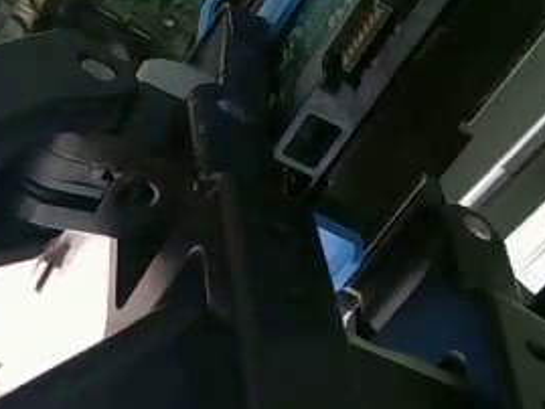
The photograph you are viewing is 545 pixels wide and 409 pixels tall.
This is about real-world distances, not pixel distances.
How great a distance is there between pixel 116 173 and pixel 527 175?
26.8 cm

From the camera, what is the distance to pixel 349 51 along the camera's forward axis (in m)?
0.115

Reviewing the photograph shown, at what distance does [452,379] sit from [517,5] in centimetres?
5.1

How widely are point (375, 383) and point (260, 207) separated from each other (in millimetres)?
24

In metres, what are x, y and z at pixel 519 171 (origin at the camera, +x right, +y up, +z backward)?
(0.105, 0.015, -0.345)

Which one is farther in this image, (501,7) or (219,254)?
(501,7)

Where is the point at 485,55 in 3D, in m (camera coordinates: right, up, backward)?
(0.030, 0.021, -0.113)

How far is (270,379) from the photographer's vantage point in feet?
0.236

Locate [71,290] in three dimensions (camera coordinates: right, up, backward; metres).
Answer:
(-0.158, -0.067, -0.637)

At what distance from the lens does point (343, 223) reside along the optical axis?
0.424 ft

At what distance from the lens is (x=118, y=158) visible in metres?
0.109

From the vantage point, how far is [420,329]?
0.113m

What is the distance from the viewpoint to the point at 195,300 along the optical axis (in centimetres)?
8.5

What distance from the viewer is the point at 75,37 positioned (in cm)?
11.1

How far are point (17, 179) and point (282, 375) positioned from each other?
48 mm

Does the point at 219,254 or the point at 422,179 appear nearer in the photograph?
the point at 219,254

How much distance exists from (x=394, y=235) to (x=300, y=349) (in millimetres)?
54

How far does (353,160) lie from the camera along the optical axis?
0.123m

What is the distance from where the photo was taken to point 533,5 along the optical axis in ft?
0.354

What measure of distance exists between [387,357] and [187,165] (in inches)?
1.58
